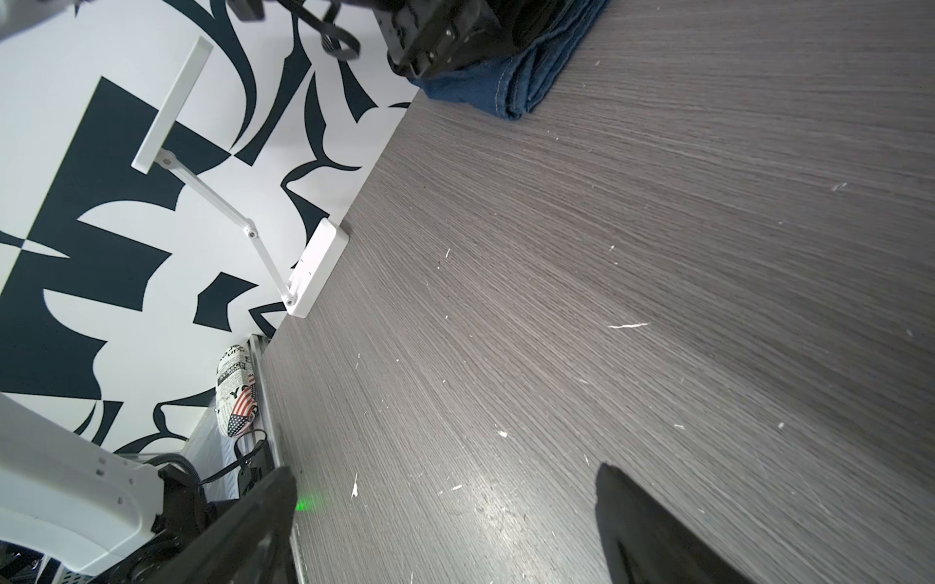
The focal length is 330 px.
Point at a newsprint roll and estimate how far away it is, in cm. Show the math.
Position in the image: (235, 391)
Edges: (230, 347), (240, 437)
Size in the image = √((240 − 230)² + (437 − 347)²) = 91 px
Physical size ≈ 15.1 cm
Depth = focal length × physical size / size in the image = 330 × 15.1 / 91 = 54.8 cm
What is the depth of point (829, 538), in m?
0.144
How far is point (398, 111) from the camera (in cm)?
55.1
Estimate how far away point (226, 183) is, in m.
0.482
